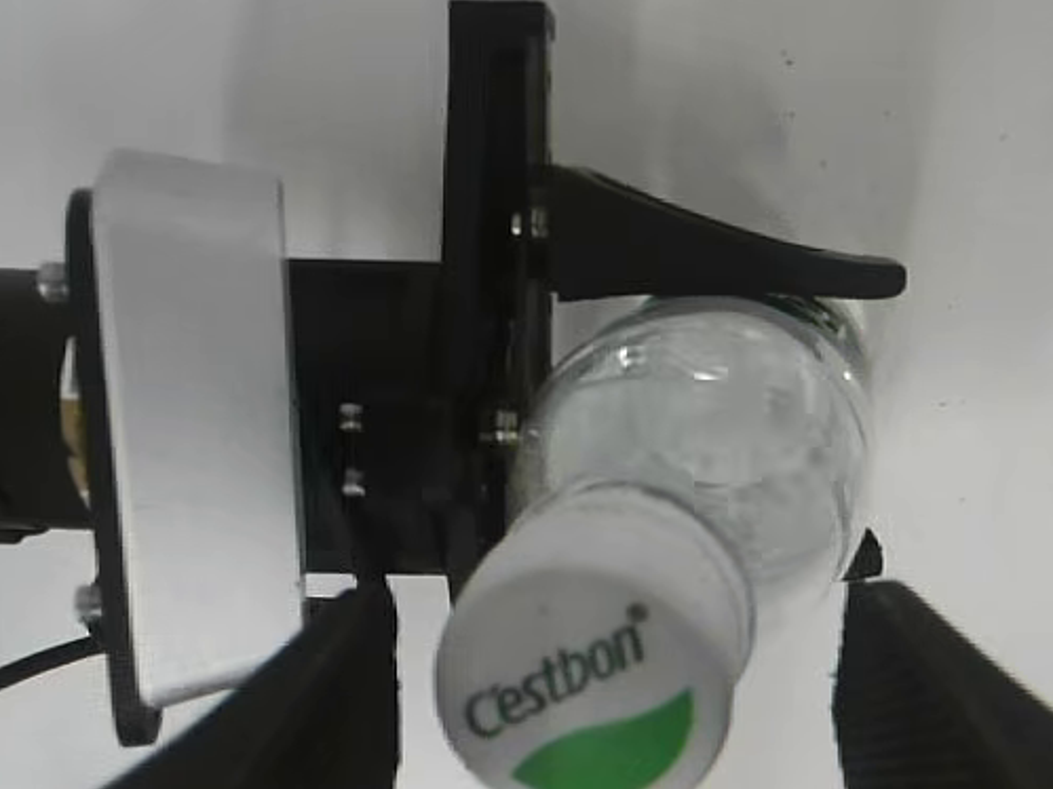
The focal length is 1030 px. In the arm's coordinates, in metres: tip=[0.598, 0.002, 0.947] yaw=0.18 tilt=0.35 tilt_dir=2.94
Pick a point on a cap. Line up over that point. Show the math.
Cap: at (596, 667)
Where the gripper would land: (622, 661)
Gap right in the picture ≈ 0.004 m
Gap up in the picture ≈ 0.011 m
Picture right, in the arm's axes = (cos(yaw), sin(yaw)) = (cos(0.18), sin(0.18)) = (0.984, 0.179)
Picture up, in the arm's axes = (-sin(yaw), cos(yaw)) = (-0.179, 0.984)
Move = gap right × picture right + gap up × picture up = 0.004 × (0.984, 0.179) + 0.011 × (-0.179, 0.984) = (0.002, 0.012) m
Goal = tip + move = (0.598, 0.002) + (0.002, 0.012) = (0.600, 0.014) m
Distance to move = √(0.002² + 0.012²) = 0.012 m
Lined up already (within 0.02 m)? 0.012 < 0.02, so yes
